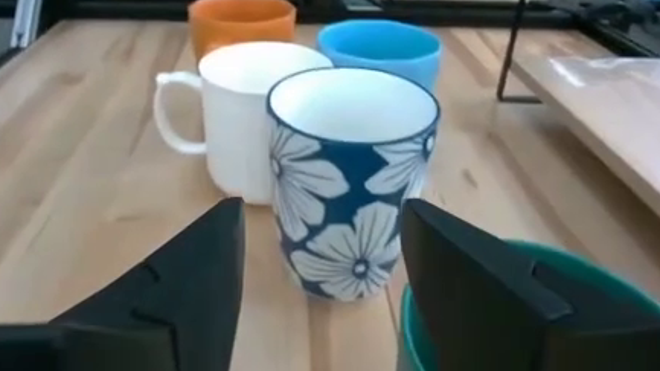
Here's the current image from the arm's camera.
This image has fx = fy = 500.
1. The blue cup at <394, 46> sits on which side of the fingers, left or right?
right
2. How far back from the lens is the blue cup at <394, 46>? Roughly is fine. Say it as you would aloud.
three hundred ninety millimetres
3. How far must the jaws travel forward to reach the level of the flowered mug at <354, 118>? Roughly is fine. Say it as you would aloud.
one hundred sixty-one millimetres
